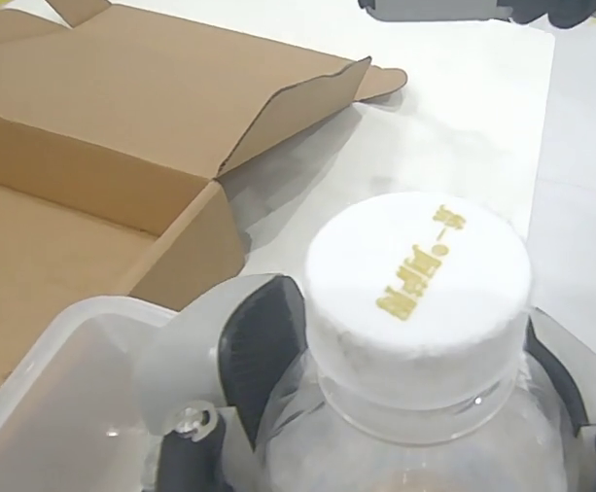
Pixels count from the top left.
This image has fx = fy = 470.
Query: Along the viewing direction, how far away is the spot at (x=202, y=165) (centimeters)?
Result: 29.2 centimeters, roughly.
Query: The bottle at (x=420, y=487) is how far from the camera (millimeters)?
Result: Around 81 millimeters.
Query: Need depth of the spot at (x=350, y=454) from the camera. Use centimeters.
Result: About 8.8 centimeters.
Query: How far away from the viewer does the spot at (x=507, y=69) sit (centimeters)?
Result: Roughly 46.5 centimeters from the viewpoint.
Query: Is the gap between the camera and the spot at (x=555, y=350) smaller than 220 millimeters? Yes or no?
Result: yes
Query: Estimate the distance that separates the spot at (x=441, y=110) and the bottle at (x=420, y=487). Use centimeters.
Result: roughly 39.8 centimeters
